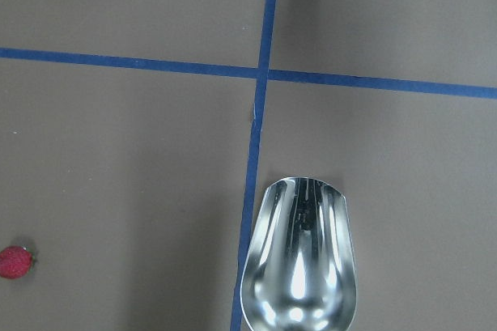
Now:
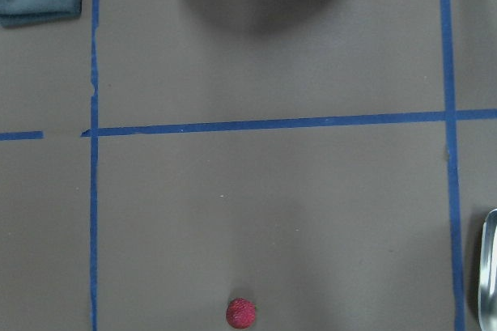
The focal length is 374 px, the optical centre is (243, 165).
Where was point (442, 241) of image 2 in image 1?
[234, 205]
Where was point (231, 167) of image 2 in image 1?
[29, 101]
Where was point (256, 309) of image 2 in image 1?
[36, 260]
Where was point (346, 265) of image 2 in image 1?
[136, 221]
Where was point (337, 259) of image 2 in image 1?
[127, 214]
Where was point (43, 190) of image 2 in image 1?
out of view
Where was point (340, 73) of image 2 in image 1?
[158, 11]
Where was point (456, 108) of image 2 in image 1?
[269, 67]
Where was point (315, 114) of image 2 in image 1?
[125, 53]
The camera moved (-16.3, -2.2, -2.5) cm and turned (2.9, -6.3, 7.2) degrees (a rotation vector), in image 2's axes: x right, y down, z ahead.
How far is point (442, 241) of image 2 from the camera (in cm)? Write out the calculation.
In image 1: (234, 205)
Lens distortion: small
With the camera's turn undone = (234, 205) rotated by (-2.9, 6.3, -7.2) degrees = (282, 223)
Disparity in x = 282 - 442 = -160 px
Pixels from centre = 282 - 243 = 39 px
Depth = (focal length × move right - pixels from centre × move ahead) / disparity = (374 × (-16.3) - 39 × (-2.5)) / (-160) = (-6096.2 - (-97.5)) / (-160) = -5998.7 / (-160) = 37.5 cm
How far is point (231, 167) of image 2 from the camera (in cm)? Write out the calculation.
In image 1: (29, 101)
Lens distortion: small
With the camera's turn undone = (29, 101) rotated by (-2.9, 6.3, -7.2) degrees = (77, 146)
Disparity in x = 77 - 231 = -154 px
Pixels from centre = 77 - 243 = -166 px
Depth = (focal length × move right - pixels from centre × move ahead) / disparity = (374 × (-16.3) - (-166) × (-2.5)) / (-154) = (-6096.2 - 415) / (-154) = -6511.2 / (-154) = 42.3 cm
